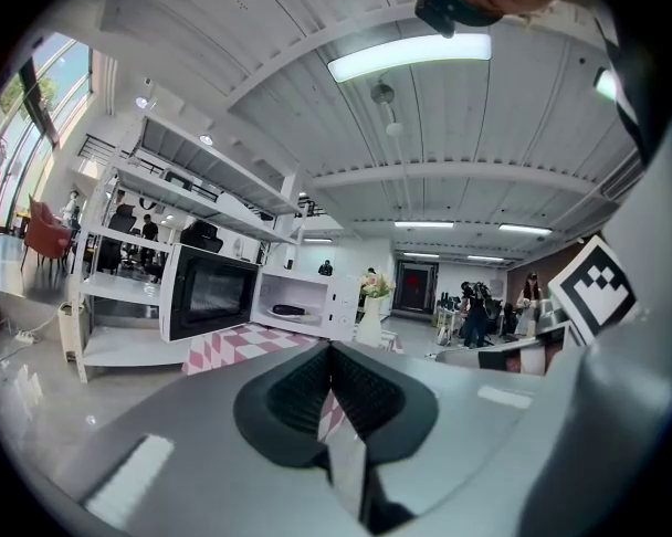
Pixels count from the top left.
Find the real distance, not the image one, between the spot at pixel (420, 217) and the spot at pixel (286, 293). [cm] Leave out the unit.
Answer:
387
Is the spot at pixel (420, 217) less than 900 cm from the camera?
Answer:
yes
Estimate the real-world distance between the spot at pixel (368, 213) and the spot at pixel (437, 174). [cm] Leave out the unit.
Answer:
222
Quick one: depth of the spot at pixel (405, 192) in cm? Leave out the unit.
Answer:
288
what is distance of the spot at pixel (360, 238) to the camera
[cm] Leave out the unit.
Answer:
493
What's the spatial distance between the spot at pixel (405, 192) and the spot at pixel (350, 112) in cm? Leave out the unit.
Answer:
184
From where this photo was taken, how far away is the spot at pixel (437, 174) in cm? Leave out the unit.
Answer:
197
